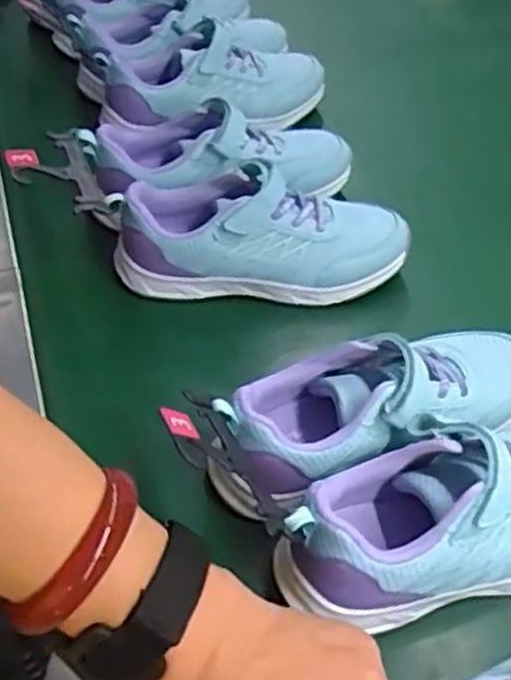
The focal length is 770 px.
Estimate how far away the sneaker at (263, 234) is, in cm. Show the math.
Opposite edges: (118, 224), (411, 238)
True span parallel to the image plane ≈ 24.0 cm
Span in the image = √((411 - 118)² + (238 - 224)²) = 293 px
Distance = focal length × true span / span in the image = 770 × 24.0 / 293 = 63.1 cm
